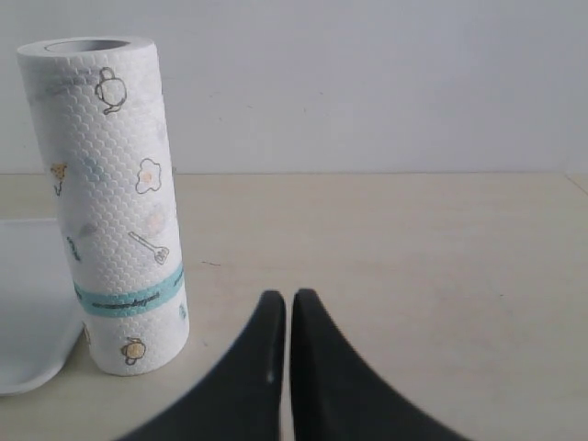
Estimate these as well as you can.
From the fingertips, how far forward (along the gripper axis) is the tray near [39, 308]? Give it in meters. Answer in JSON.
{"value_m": 0.275}

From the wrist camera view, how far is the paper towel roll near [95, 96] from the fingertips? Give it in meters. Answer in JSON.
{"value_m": 0.210}

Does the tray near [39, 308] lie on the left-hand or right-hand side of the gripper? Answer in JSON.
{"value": "left"}

